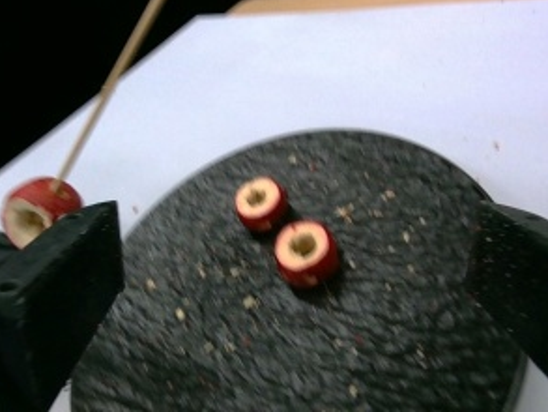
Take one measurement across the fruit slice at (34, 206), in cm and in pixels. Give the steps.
Real size ≈ 3.3 cm
Edges: (4, 228), (68, 183)
Size in pixels = √((68 - 4)² + (228 - 183)²) = 78 px
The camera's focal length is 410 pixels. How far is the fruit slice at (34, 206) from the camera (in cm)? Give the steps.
Depth = focal length · real size / size in pixels = 410 · 3.3 / 78 = 17.3 cm
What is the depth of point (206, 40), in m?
0.531
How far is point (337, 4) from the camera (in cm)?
46.3
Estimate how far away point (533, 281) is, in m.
0.076
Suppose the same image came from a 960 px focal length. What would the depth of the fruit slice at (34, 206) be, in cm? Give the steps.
Depth = focal length · real size / size in pixels = 960 · 3.3 / 78 = 40.6 cm
